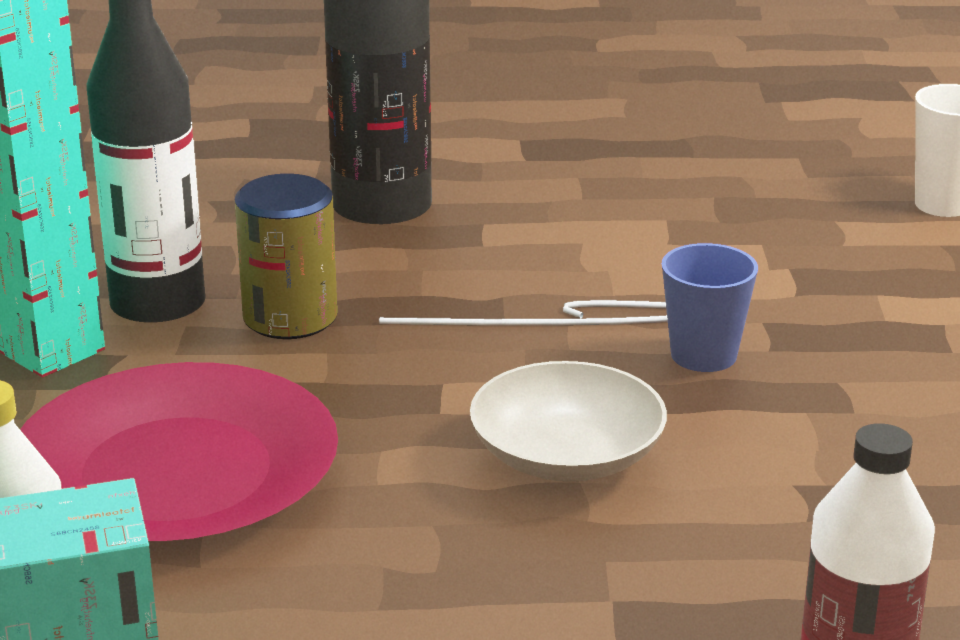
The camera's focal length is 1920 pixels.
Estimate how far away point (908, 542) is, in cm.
102.4
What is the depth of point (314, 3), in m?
2.132
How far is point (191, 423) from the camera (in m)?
1.363
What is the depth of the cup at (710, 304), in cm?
146.6
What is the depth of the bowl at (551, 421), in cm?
132.3
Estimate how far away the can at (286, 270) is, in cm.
147.5
